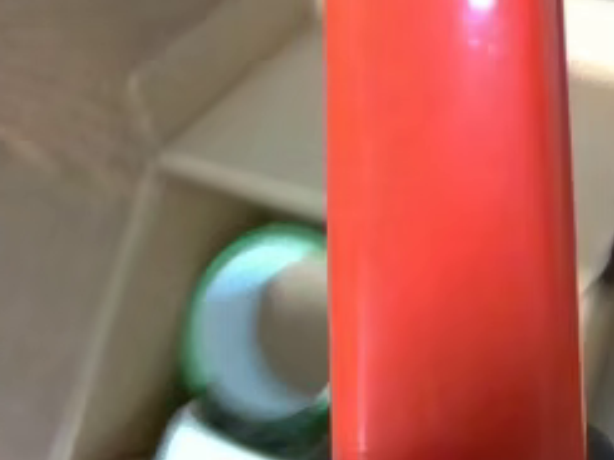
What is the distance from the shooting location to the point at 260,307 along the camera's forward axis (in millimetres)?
443

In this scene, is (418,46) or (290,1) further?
(290,1)

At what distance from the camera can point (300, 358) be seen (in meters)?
0.431

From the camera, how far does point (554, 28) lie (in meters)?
0.072

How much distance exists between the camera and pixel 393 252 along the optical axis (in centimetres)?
7.3

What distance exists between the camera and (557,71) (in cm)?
7.2

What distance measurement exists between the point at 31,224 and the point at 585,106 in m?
0.332

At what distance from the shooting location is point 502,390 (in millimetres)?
70

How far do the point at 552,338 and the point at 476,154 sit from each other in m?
0.018

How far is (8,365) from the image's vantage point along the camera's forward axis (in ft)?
1.684

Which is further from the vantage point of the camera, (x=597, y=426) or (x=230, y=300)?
(x=230, y=300)

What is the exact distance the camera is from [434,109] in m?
0.072

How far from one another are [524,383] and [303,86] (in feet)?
1.067

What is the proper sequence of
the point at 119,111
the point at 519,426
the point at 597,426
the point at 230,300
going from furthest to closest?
the point at 119,111, the point at 230,300, the point at 597,426, the point at 519,426

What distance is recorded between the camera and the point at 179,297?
39.4 centimetres

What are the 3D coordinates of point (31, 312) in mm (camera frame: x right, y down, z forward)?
(-152, 46, 511)

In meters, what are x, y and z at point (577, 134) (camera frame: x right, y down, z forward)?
(0.115, -0.041, 0.333)

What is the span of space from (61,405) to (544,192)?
461mm

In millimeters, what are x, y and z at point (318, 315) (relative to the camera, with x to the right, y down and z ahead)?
(8, 43, 429)

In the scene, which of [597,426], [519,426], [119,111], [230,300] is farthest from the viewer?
[119,111]

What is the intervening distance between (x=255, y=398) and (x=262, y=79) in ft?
0.488

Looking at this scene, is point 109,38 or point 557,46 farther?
point 109,38
